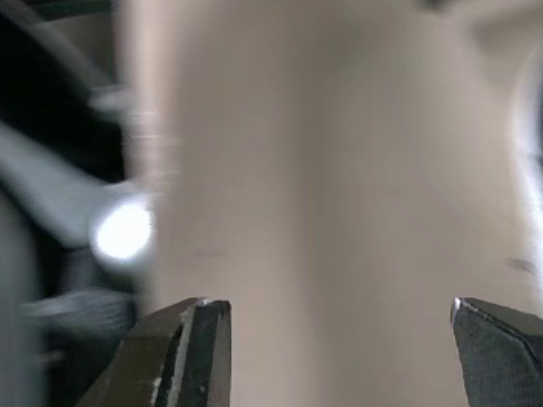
the spot at pixel <337, 338> depth from viewpoint (cm)	16.7
the spot at pixel <528, 378> → the spot at pixel <187, 73> length (cm)	18.9
depth to the spot at pixel <116, 369> (cm)	7.3
real distance the spot at pixel <190, 245> to the spot at pixel <529, 99> (cm)	11.3
